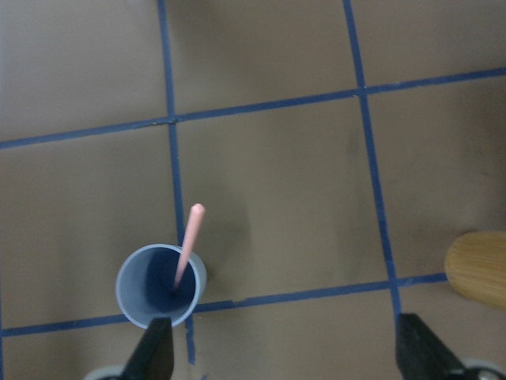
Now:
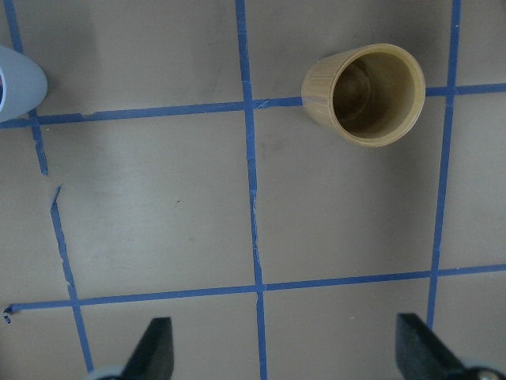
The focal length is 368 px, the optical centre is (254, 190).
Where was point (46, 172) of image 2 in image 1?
[193, 362]
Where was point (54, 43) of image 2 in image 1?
[213, 238]
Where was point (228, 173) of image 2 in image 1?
[379, 356]
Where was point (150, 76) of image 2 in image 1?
[298, 262]
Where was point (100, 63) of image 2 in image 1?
[252, 253]
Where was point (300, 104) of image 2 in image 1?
[444, 279]
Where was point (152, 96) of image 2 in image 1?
[300, 280]
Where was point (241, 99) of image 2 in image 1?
[386, 278]
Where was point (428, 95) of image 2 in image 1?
out of view
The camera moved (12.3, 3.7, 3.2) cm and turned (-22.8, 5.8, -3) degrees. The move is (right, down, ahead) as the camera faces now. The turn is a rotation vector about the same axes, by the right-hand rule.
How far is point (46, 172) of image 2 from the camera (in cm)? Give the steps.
In image 1: (193, 362)
Lens distortion: small
With the camera's turn undone = (193, 362) rotated by (22.8, -5.8, 3) degrees = (156, 202)
Disparity in x = 156 − 46 = 110 px
Pixels from centre = 156 − 254 = -98 px
Depth = (focal length × move right − pixels from centre × move ahead) / disparity = (368 × 12.3 − (-98) × 3.2) / 110 = (4526.4 − (-313.6)) / 110 = 4840 / 110 = 44.0 cm
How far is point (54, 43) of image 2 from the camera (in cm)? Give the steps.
In image 1: (213, 238)
Lens distortion: small
With the camera's turn undone = (213, 238) rotated by (22.8, -5.8, 3) degrees = (174, 85)
Disparity in x = 174 − 54 = 120 px
Pixels from centre = 174 − 254 = -80 px
Depth = (focal length × move right − pixels from centre × move ahead) / disparity = (368 × 12.3 − (-80) × 3.2) / 120 = (4526.4 − (-256)) / 120 = 4782.4 / 120 = 39.9 cm
